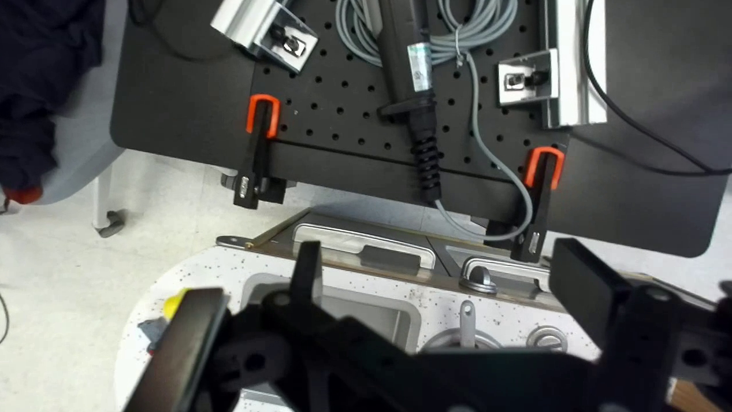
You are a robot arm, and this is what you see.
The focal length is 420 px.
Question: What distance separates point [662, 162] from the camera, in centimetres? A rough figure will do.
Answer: Roughly 40 centimetres.

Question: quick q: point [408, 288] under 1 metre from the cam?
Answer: yes

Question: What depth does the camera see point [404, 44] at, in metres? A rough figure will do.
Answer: About 0.36 metres.

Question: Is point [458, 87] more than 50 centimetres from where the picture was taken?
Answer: no

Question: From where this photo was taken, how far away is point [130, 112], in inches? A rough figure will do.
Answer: About 17 inches.

